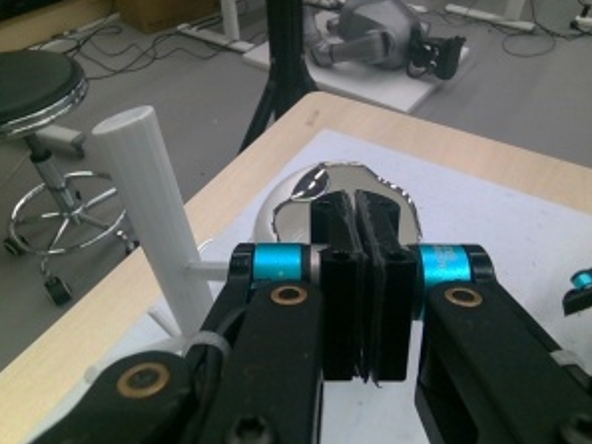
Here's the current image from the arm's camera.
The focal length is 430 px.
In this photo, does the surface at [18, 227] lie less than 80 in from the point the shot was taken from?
Yes
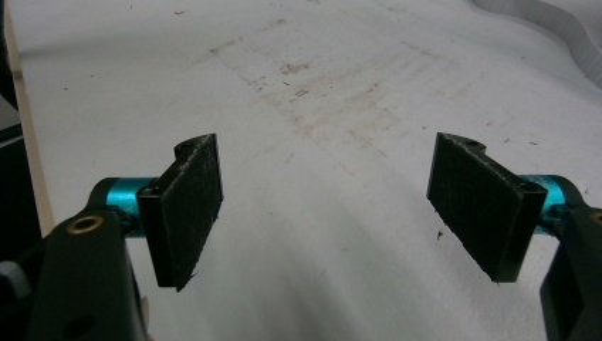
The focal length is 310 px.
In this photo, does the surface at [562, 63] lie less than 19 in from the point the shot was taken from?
Yes
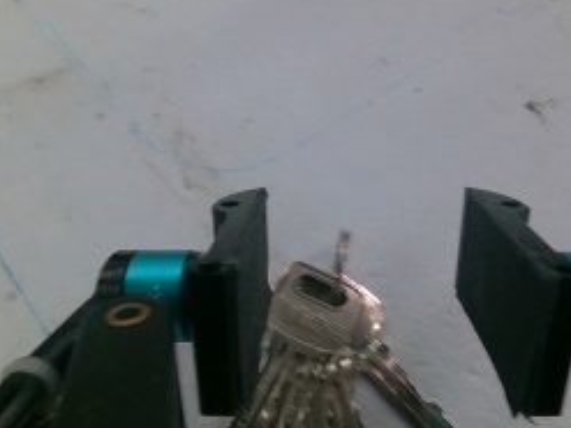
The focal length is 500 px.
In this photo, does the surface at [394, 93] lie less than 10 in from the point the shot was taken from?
Yes
